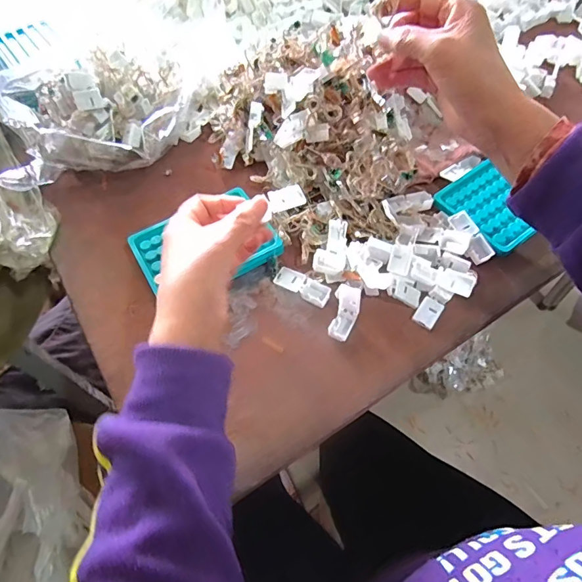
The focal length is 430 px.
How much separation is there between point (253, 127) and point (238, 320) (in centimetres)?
23.4

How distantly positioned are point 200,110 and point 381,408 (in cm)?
80.4

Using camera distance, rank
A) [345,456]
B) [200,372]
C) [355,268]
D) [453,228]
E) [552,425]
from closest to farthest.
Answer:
[200,372] < [355,268] < [453,228] < [345,456] < [552,425]

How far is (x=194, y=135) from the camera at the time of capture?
542 mm

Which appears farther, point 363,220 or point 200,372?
point 363,220

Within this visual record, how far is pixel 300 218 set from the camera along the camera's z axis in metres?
0.44

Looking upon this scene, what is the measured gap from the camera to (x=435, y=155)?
501 millimetres

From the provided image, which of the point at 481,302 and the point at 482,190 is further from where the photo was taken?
the point at 482,190

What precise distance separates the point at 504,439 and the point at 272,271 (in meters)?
0.92

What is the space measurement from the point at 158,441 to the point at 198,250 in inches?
5.23

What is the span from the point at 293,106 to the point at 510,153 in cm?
24.3

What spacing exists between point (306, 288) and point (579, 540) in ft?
0.88

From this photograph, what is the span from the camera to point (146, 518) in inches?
9.29

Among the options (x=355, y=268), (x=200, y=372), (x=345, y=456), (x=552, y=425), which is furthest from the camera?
(x=552, y=425)

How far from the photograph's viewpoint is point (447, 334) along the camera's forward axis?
38.9 centimetres

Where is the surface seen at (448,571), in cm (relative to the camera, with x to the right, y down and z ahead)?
(10.6, 18.8, 28.8)

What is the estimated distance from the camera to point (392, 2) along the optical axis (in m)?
0.33

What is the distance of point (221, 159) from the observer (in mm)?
503

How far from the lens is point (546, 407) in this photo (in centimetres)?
105.3

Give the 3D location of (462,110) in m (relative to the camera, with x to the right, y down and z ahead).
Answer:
(0.126, -0.132, 0.315)

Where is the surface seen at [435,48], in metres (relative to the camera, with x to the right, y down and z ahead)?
(0.101, -0.170, 0.300)

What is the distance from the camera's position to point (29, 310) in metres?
0.54

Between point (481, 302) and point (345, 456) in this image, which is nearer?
point (481, 302)
